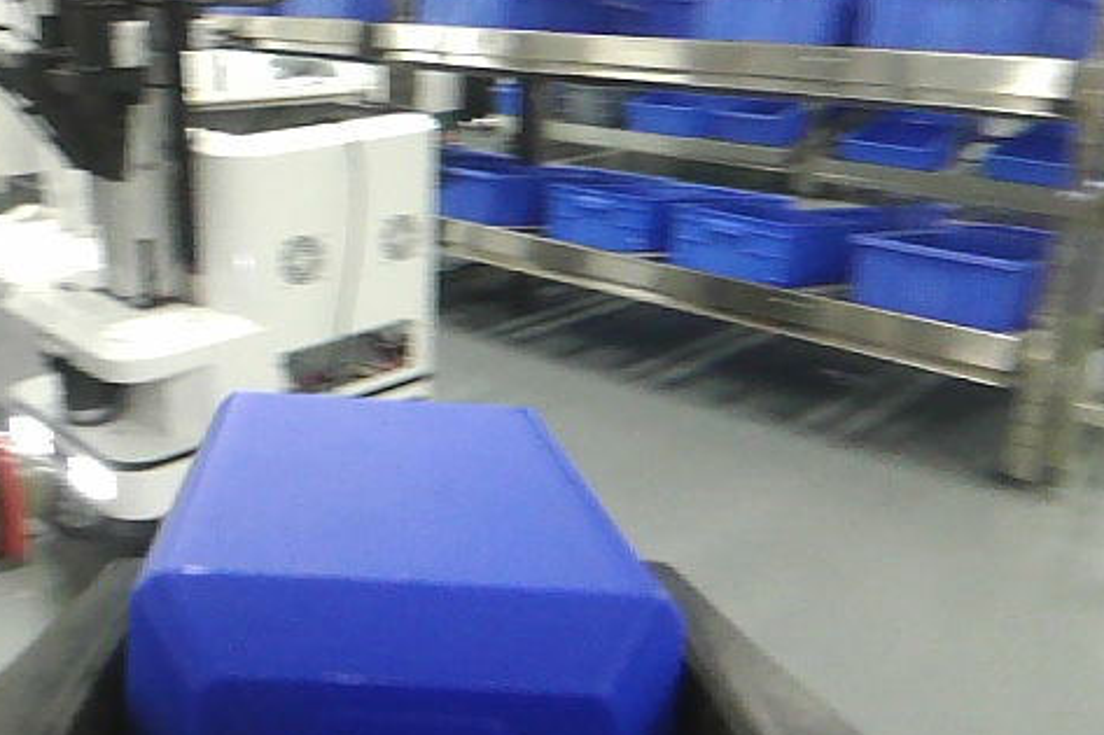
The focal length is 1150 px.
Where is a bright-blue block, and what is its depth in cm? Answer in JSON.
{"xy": [397, 533], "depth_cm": 10.2}
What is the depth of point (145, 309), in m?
2.05
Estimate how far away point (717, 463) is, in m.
2.68
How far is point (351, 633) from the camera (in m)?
0.09
